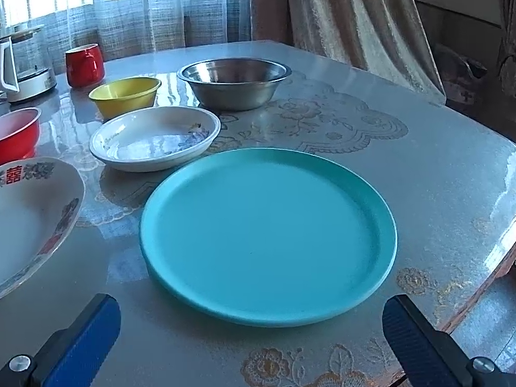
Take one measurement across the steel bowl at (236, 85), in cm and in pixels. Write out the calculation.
Physical size ≈ 12.7 cm
Edge pixels: (188, 84), (278, 84)
Size in the image = 278 − 188 = 90 px
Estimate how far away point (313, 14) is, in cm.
99.8
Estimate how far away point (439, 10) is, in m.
1.80
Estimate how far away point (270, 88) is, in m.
0.44
